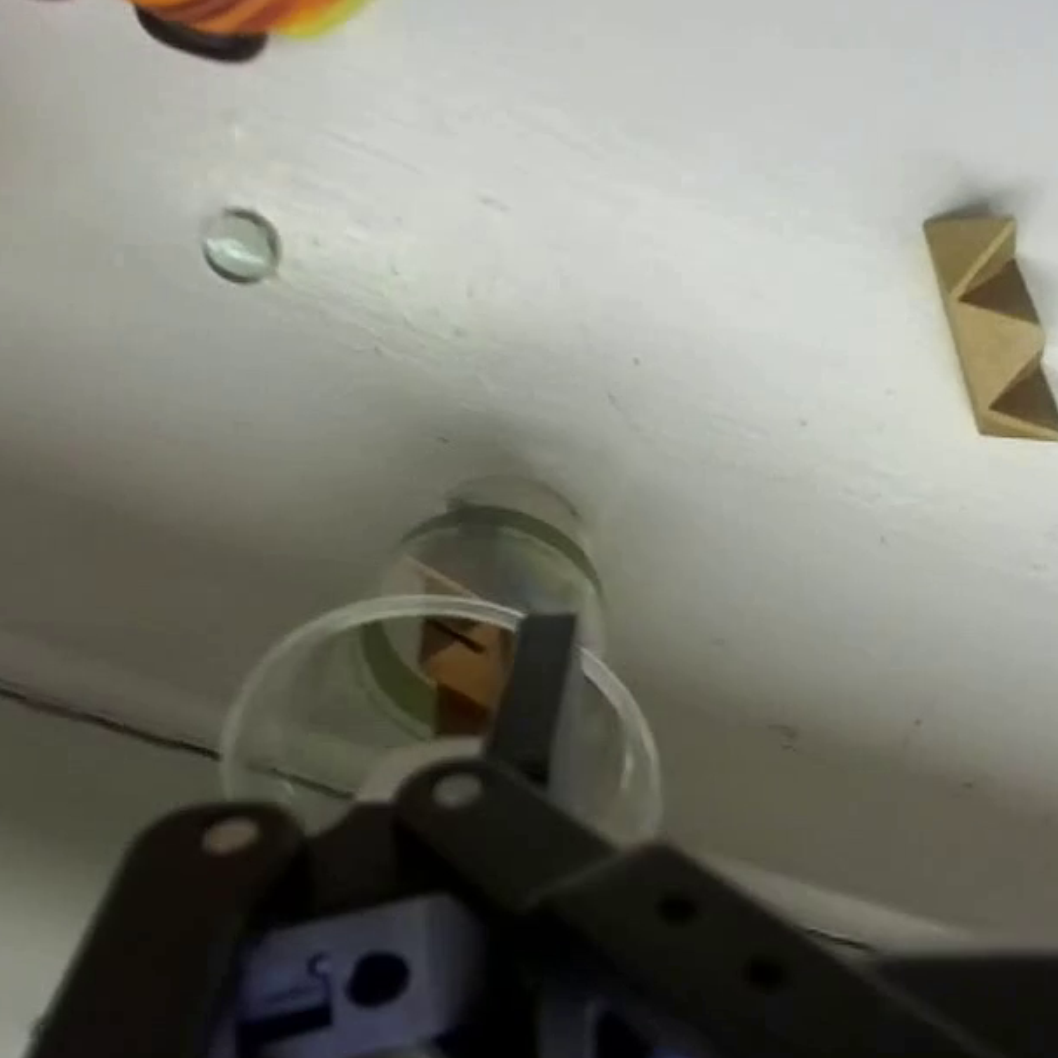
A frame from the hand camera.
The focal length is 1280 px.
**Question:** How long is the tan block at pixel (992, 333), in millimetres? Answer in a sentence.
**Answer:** In real life, the tan block at pixel (992, 333) is about 65 mm long.

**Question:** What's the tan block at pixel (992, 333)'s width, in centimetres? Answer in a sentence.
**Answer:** The real-world width of the tan block at pixel (992, 333) is close to 2.3 cm.

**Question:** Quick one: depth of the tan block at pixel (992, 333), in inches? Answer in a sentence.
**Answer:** Relative to the camera, the tan block at pixel (992, 333) sits at a depth of 13.0 in.

